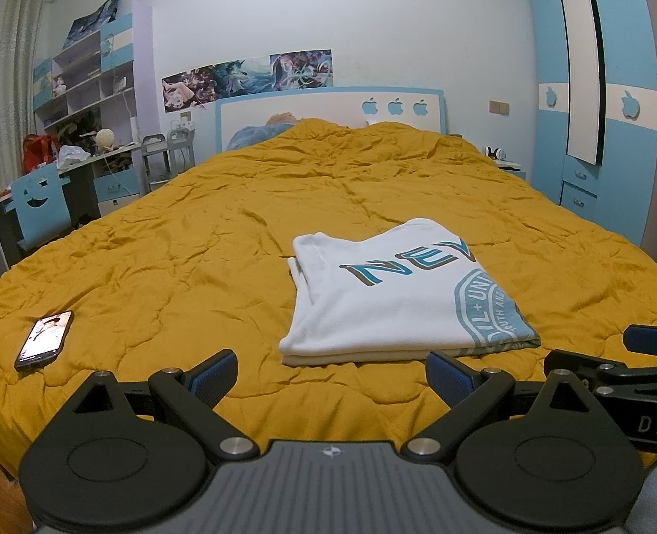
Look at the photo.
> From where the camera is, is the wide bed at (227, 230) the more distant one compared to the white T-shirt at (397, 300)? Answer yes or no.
yes
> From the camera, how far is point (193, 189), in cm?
about 109.9 centimeters
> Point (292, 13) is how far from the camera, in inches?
about 65.9 inches
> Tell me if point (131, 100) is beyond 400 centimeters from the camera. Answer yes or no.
no
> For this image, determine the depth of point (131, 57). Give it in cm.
about 152.0 centimeters
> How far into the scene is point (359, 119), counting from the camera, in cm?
about 194.3 centimeters
